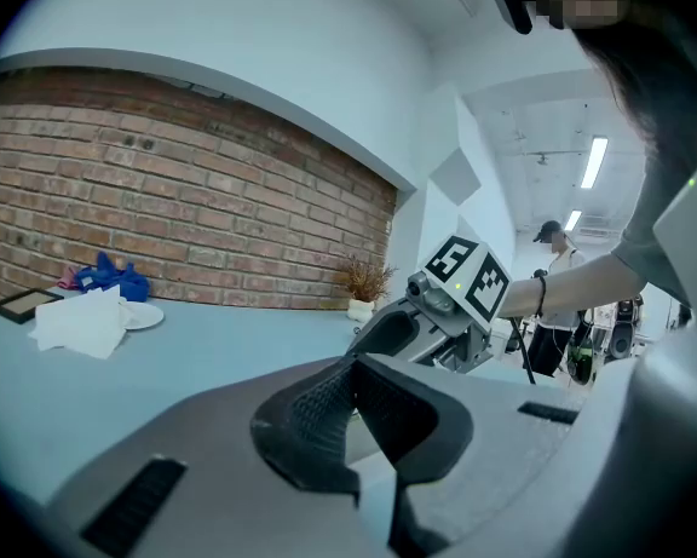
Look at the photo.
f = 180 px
1. If I'm looking through this camera, how far away is the surface at (x=487, y=301)? A rough figure will do. Tell me briefly.
Roughly 15 centimeters from the viewpoint.
2. Need depth of the surface at (x=225, y=304) from the camera. A rough figure will do. Tell me briefly.
Approximately 53 centimeters.
3. Give the 3D distance separating the surface at (x=328, y=306) and the surface at (x=487, y=301). A rough figure will do. Tell me briefly.
Around 68 centimeters.
4. Say which is more distant from the camera: the surface at (x=328, y=306) or the surface at (x=222, y=333). Tell me briefly.
The surface at (x=328, y=306) is farther.
5. The surface at (x=225, y=304) from the surface at (x=462, y=143), distance? A rough figure will do. Tell me briefly.
Around 124 centimeters.
6. How much extra distance from the camera does the surface at (x=483, y=139) have compared with the surface at (x=299, y=230)? A rough figure will do. Tell me briefly.
The surface at (x=483, y=139) sits 96 centimeters further back.
7. What's the straight distance from the surface at (x=222, y=333) over to the surface at (x=299, y=230)? A rough figure will do. Tell me briefly.
It's about 43 centimeters.
